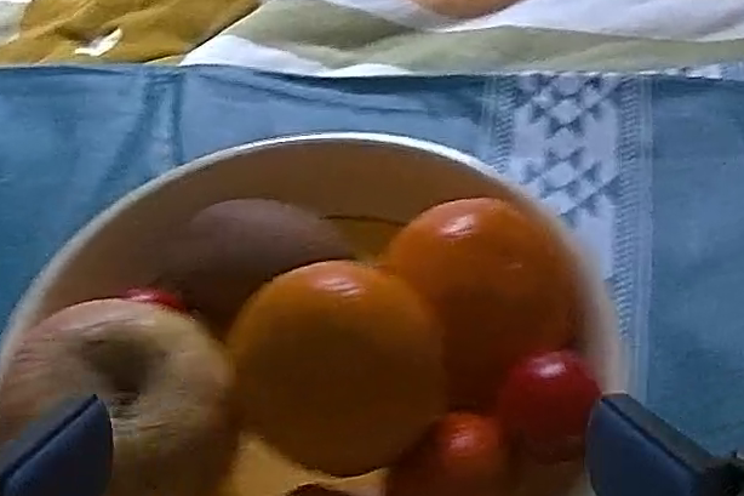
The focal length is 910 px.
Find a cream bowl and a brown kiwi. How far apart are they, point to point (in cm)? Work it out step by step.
Cream bowl: at (90, 238), depth ≈ 32.4 cm
Brown kiwi: at (253, 244), depth ≈ 30.3 cm
Gap across the image ≈ 6.3 cm
Depth gap = 32.4 - 30.3 = 2.1 cm
Distance = √(gap across the image² + depth gap²) = √(6.3² + 2.1²) = 6.6 cm
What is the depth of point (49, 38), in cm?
86.2
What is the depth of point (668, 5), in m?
0.747
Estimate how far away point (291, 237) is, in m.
0.304
